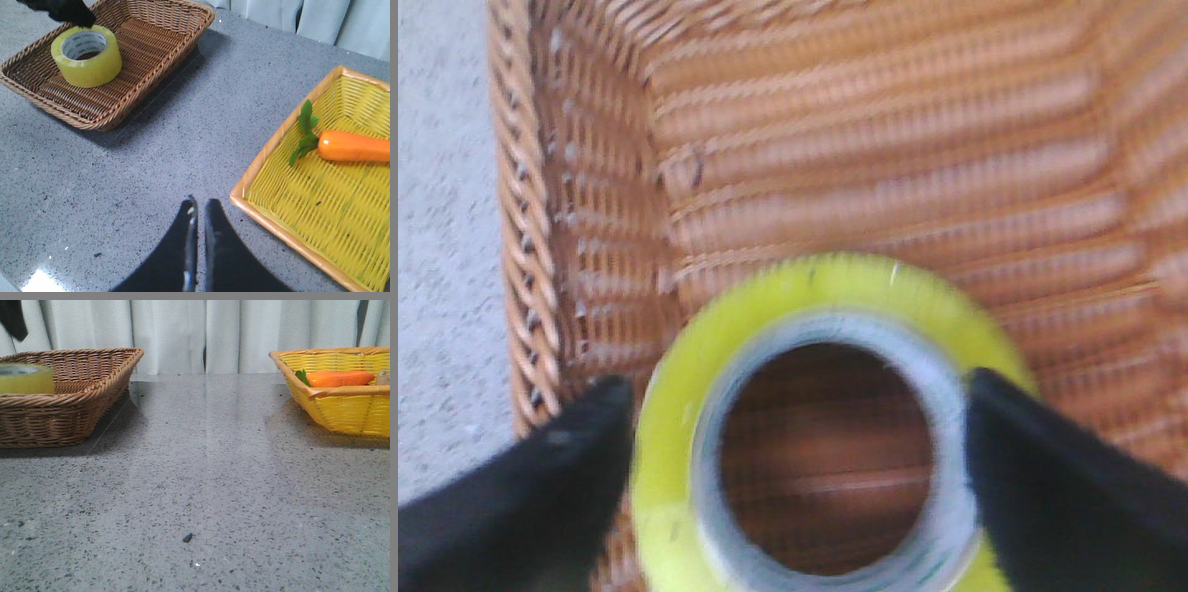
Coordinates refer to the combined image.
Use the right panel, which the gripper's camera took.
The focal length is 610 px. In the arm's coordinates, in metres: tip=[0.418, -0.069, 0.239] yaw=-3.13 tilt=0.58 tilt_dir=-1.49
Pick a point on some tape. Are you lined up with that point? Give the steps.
Tape: at (805, 290)
Where the gripper would land: (796, 426)
Offset right in the image ≈ 0.002 m
Offset up in the image ≈ 0.041 m
Image right, in the arm's axes = (cos(yaw), sin(yaw)) = (cos(-3.13), sin(-3.13)) = (-1.000, -0.012)
Image up, in the arm's axes = (-sin(yaw), cos(yaw)) = (0.012, -1.000)
Move = offset right × image right + offset up × image up = 0.002 × (-1.000, -0.012) + 0.041 × (0.012, -1.000) = (-0.002, -0.041) m
Goal = tip + move = (0.418, -0.069) + (-0.002, -0.041) = (0.416, -0.110) m
Distance to move = √((-0.002)² + (-0.041)²) = 0.041 m
Lined up (within 0.02 m)? 0.041 ≥ 0.02, so no
